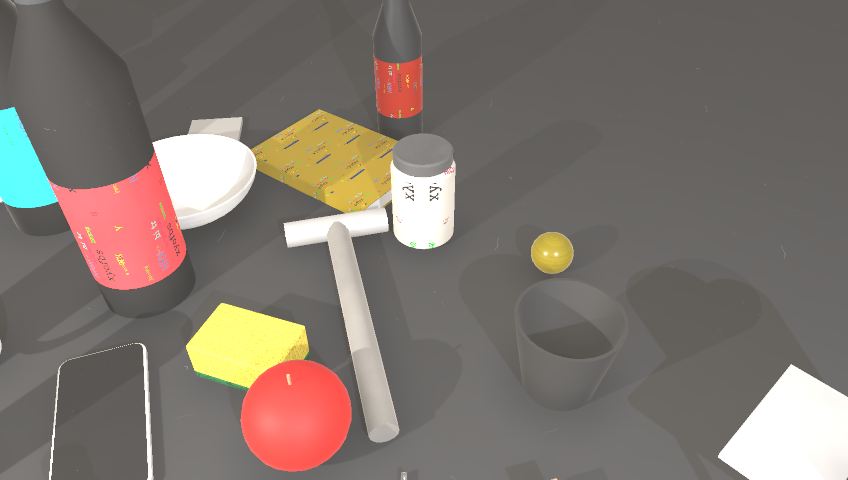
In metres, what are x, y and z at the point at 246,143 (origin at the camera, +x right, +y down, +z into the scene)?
(-0.235, -0.128, 0.869)

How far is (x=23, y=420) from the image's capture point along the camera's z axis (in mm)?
549

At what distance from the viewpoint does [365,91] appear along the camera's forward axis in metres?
0.974

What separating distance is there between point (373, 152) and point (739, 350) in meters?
0.463

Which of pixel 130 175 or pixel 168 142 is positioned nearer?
pixel 130 175

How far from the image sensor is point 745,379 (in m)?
0.575

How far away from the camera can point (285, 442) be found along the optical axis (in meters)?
0.465

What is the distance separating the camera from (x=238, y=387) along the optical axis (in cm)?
56.8

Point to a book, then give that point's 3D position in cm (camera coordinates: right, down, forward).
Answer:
[331,162], at (-11.3, -9.4, 80.0)

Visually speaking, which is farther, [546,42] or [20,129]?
[546,42]

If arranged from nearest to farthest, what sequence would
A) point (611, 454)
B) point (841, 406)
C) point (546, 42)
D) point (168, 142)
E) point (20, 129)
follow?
point (841, 406), point (611, 454), point (20, 129), point (168, 142), point (546, 42)

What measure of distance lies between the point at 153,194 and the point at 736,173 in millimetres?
666

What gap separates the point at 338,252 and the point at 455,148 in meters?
0.263

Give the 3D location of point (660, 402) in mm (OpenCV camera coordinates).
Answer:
(201, 138, 557)

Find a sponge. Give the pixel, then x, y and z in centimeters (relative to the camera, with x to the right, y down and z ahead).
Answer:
[244,345], at (-15.2, 8.9, 55.5)

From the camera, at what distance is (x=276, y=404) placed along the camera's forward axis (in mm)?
470

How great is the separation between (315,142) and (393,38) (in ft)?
0.541

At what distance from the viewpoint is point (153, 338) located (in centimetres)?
61.5

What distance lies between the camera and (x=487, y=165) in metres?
0.826
